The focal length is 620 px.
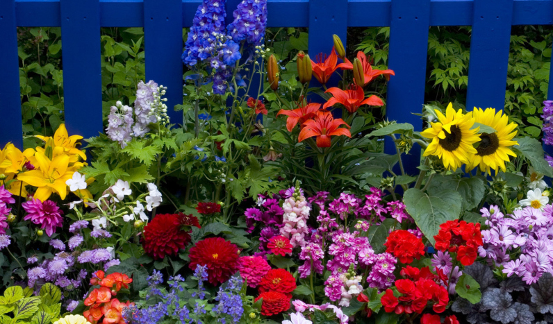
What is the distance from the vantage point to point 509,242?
7.50ft

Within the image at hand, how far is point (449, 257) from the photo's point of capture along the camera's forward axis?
226 cm

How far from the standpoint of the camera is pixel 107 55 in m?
3.32

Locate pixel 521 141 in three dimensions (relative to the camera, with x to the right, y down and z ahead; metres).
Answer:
(1.13, -0.10, 2.92)

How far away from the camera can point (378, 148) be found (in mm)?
3065

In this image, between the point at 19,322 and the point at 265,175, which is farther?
the point at 265,175

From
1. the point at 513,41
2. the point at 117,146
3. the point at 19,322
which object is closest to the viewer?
the point at 19,322

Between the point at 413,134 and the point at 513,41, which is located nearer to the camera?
the point at 413,134

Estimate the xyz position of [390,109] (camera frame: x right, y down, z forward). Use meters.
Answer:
(0.55, -0.26, 3.04)

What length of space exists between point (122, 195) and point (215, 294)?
520 millimetres

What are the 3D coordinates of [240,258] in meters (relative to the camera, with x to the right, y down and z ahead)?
(-0.13, 0.36, 2.31)

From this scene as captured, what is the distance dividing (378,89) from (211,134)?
1.63 metres

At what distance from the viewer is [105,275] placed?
84.7 inches

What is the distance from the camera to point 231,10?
2892 mm

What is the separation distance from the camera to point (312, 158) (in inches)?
117

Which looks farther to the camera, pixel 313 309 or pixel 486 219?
pixel 486 219

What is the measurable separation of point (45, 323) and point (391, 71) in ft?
5.84

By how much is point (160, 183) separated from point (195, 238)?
18.8 inches

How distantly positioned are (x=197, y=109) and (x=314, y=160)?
1.92 ft

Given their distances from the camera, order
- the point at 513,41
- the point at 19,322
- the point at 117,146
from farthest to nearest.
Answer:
the point at 513,41, the point at 117,146, the point at 19,322

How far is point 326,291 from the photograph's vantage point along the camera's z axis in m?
2.27

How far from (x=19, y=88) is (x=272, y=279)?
155cm

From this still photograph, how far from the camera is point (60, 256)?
2.23 metres
